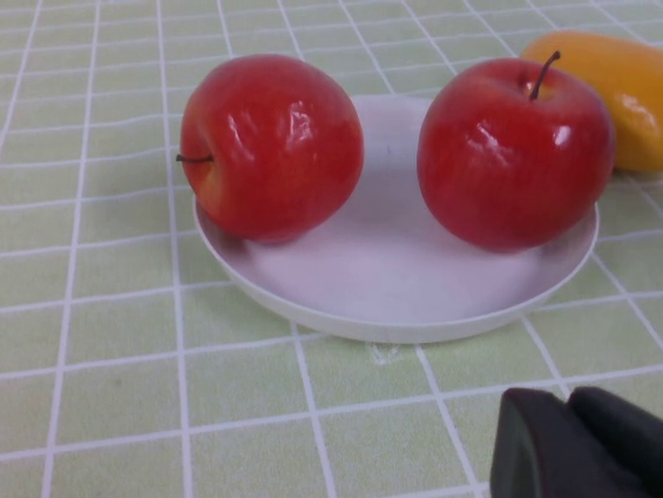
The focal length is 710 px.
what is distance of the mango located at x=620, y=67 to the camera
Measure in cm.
The mango located at x=620, y=67 is at a depth of 36.4 cm.
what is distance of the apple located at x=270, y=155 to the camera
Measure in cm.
The apple located at x=270, y=155 is at a depth of 28.1 cm.
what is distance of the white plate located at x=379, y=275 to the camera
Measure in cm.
The white plate located at x=379, y=275 is at a depth of 31.8 cm.
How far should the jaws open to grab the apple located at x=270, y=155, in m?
To fit around the apple located at x=270, y=155, the fingers should spread 0.078 m.
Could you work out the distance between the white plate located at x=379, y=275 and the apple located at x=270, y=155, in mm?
The actual distance between the white plate located at x=379, y=275 and the apple located at x=270, y=155 is close to 77 mm.
